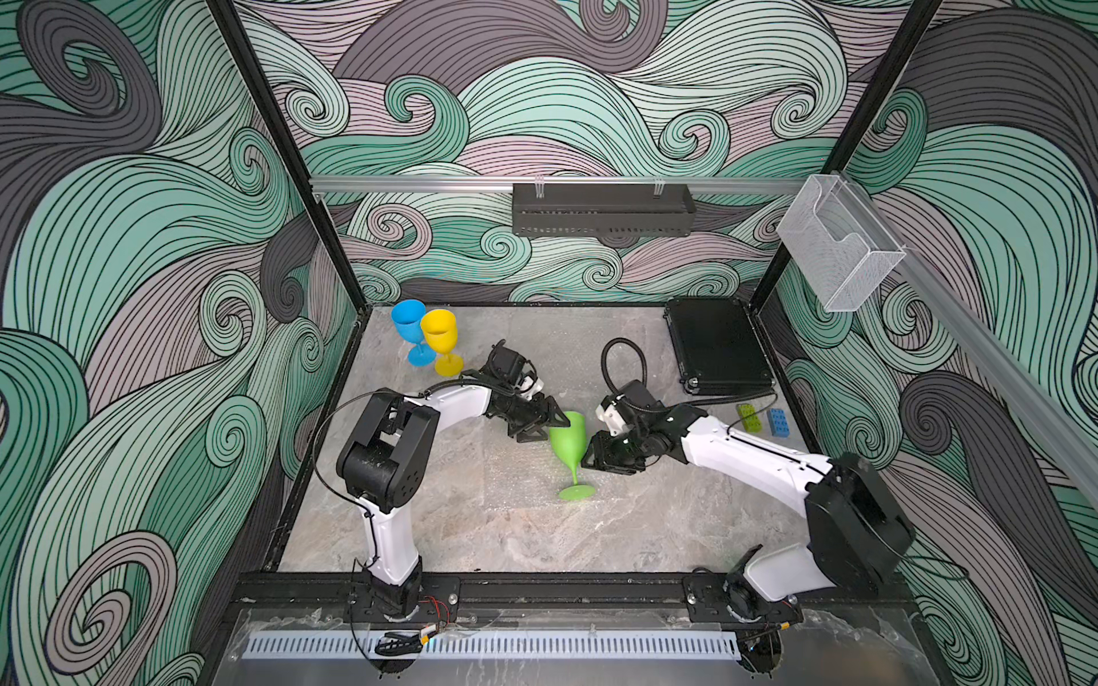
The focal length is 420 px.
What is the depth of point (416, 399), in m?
0.554
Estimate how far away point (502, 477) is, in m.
0.895
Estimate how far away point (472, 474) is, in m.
0.907
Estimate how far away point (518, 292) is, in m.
1.255
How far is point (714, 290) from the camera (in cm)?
125.7
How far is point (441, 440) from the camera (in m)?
0.957
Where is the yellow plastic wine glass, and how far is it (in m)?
(439, 326), 1.020 m
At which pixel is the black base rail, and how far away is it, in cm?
(574, 590), 76.4 cm
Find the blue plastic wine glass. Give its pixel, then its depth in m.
(408, 315), 0.992 m
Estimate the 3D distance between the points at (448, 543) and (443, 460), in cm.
17.5
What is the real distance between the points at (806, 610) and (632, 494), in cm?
34.6
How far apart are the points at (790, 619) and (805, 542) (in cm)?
32.2
